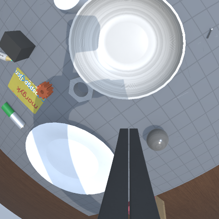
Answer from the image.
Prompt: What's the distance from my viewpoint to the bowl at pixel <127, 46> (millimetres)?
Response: 214 millimetres.

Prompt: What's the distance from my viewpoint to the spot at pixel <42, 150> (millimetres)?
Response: 333 millimetres.

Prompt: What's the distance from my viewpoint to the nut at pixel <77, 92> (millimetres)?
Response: 251 millimetres.

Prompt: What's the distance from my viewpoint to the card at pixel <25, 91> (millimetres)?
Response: 277 millimetres.

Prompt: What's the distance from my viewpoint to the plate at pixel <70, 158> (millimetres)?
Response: 333 millimetres.

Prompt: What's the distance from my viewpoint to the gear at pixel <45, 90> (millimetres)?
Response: 249 millimetres.

